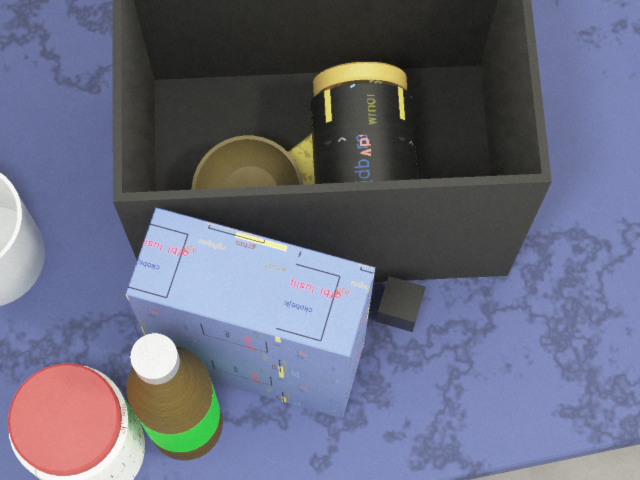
the depth at the box located at (x=254, y=309), in cm? -> It's roughly 90.0 centimetres from the lens.
Is point (x=495, y=321) more in the foreground than the jar located at (x=75, y=426)? -> No.
The cube located at (x=400, y=304) is how far from the camera, in cm? -> 109.0 centimetres or so.
Estimate the distance that separates the box located at (x=254, y=309) and the cube located at (x=400, y=304). Answer in cm. -> approx 21.9 centimetres
Length of the straight line joining the jar located at (x=75, y=426) and the bottle located at (x=173, y=398), in cm? -> Somewhere around 8.6 centimetres.
between the bottle located at (x=173, y=398) and point (x=400, y=266) which is further from camera -> Point (x=400, y=266).
